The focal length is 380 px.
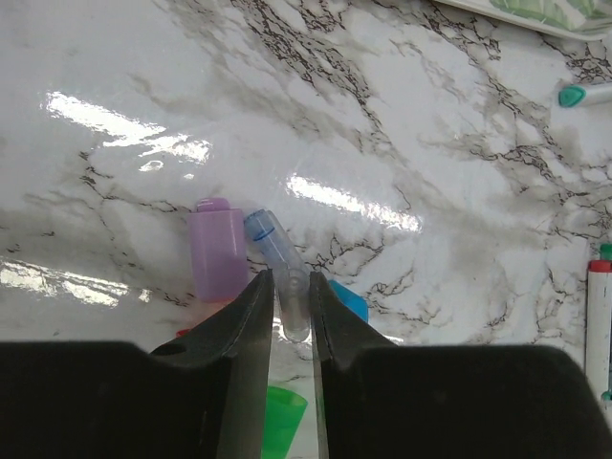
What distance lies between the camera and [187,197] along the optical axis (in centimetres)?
16.8

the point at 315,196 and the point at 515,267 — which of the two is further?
the point at 515,267

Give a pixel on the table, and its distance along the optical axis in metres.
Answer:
(402,125), 0.199 metres

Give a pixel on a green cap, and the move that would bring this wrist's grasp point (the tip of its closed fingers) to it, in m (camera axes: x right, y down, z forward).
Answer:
(285, 414), offset (-0.005, 0.069, 0.033)

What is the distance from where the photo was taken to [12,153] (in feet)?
0.476

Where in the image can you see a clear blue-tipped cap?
(275, 251)

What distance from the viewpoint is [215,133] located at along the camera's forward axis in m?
0.169

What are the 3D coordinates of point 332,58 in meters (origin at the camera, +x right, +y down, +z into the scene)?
(0.012, -0.086, 0.183)

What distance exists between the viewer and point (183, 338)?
83mm

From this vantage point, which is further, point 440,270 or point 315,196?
point 440,270

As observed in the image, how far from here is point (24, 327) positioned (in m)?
0.152

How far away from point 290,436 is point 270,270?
0.090 metres

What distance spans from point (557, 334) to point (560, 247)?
6.1 cm

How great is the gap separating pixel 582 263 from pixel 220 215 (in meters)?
0.248

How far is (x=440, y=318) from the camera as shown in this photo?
221mm

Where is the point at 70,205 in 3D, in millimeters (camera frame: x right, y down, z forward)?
(-98, -12, 153)

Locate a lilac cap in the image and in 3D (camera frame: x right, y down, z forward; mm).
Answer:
(218, 251), at (-38, 7, 159)

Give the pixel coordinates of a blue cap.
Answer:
(351,299)

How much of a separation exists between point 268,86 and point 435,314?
155 mm

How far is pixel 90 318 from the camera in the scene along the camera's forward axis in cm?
16.0

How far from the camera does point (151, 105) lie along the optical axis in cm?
15.9

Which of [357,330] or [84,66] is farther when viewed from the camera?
[84,66]
